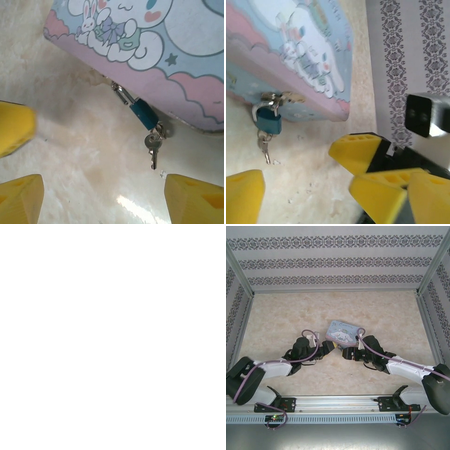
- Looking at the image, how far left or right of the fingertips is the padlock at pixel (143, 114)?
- right 3.1 cm
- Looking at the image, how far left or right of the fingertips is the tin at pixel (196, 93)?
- right 3.9 cm
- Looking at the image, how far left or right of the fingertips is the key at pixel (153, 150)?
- right 4.4 cm
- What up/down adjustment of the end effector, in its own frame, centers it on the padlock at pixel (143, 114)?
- up 1.0 cm
